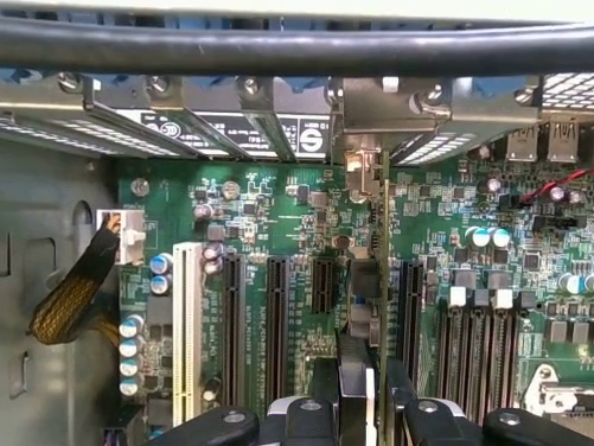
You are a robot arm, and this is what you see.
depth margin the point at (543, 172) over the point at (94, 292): 5.2 centimetres.
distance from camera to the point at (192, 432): 9.6 centimetres.
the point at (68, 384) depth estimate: 19.3 centimetres.
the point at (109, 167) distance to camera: 22.3 centimetres.
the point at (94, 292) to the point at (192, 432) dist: 7.9 centimetres.
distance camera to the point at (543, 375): 21.2 centimetres.
